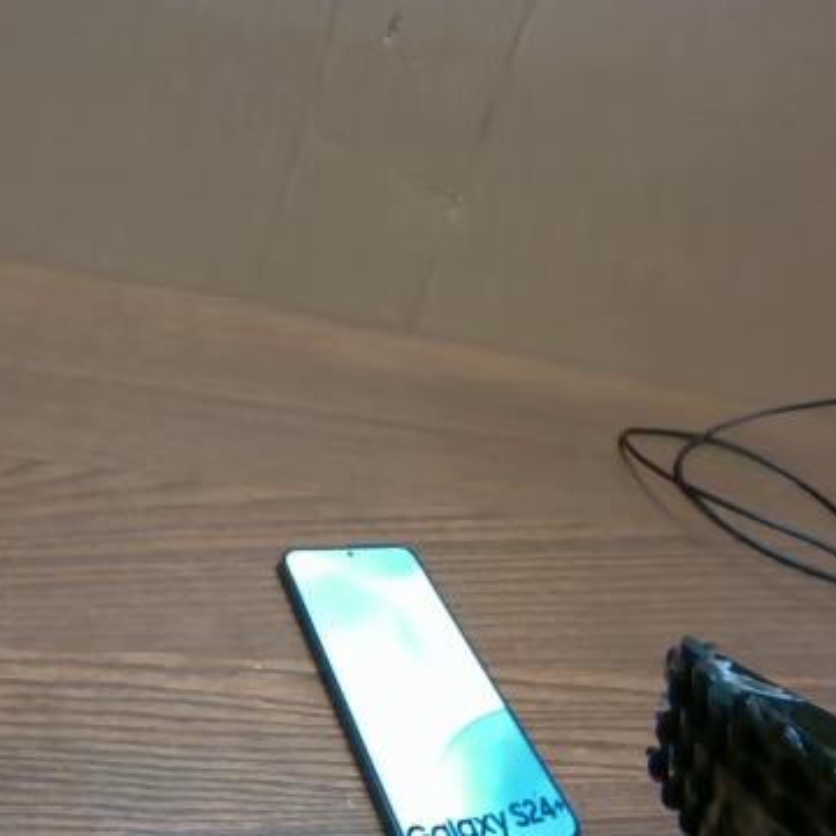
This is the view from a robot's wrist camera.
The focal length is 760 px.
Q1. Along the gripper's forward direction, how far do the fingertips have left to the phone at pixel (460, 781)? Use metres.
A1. approximately 0.125 metres

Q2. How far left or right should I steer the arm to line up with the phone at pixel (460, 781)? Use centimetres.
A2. right: 5.6 centimetres

